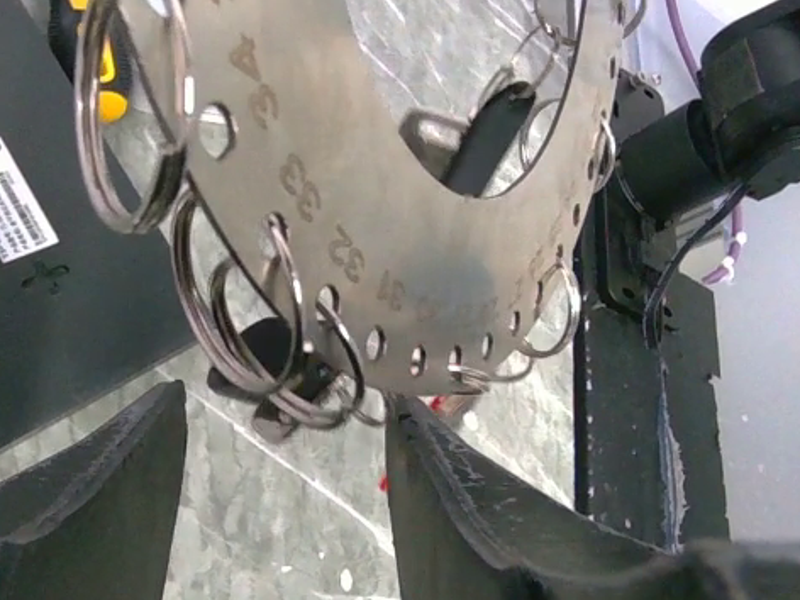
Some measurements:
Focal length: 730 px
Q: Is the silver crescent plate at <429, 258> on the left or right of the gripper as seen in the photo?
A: right
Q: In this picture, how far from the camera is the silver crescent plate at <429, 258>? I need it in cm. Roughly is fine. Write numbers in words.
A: nine centimetres
